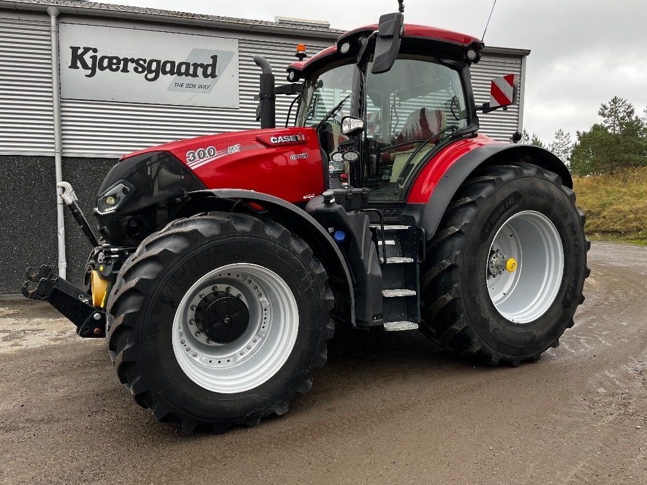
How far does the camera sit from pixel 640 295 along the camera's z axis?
685 centimetres

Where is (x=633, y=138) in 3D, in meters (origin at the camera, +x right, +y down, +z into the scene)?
(19.07, -6.39, 32.49)

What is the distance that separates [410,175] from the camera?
405 centimetres

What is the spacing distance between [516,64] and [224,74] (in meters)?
5.24

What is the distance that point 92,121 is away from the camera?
7799 mm

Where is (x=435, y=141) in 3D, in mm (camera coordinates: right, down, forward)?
(892, -803, 4214)

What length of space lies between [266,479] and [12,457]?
1.32m

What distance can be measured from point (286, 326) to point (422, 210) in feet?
4.52

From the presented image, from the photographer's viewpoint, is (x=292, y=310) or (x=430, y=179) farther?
(x=430, y=179)

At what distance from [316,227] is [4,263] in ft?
20.2

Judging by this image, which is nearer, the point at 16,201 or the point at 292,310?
the point at 292,310

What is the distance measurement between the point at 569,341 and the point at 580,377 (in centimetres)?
105

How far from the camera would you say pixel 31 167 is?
24.7 feet

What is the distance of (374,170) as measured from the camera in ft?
13.0

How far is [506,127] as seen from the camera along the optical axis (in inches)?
391

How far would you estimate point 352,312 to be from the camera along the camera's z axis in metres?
3.42

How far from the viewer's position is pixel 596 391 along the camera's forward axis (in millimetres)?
3462

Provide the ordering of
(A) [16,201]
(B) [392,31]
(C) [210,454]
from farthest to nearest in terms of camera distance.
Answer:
1. (A) [16,201]
2. (B) [392,31]
3. (C) [210,454]

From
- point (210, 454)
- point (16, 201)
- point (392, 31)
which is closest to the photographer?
point (210, 454)

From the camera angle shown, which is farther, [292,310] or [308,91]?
[308,91]

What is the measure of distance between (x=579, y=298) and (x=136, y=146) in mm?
6472

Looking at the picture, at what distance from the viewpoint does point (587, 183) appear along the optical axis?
2473cm

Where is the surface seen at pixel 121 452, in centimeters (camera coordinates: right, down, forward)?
(-104, 108, 272)
